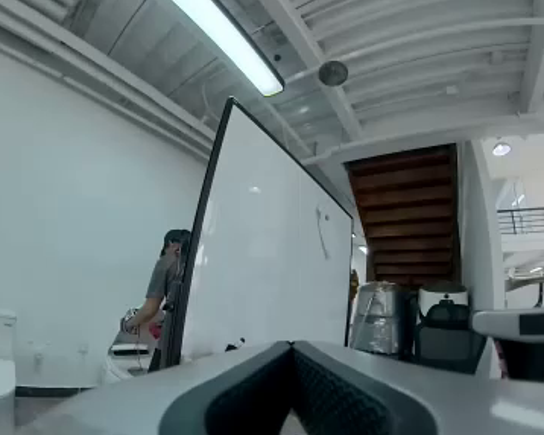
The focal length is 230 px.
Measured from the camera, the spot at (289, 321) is 86.7 centimetres away.
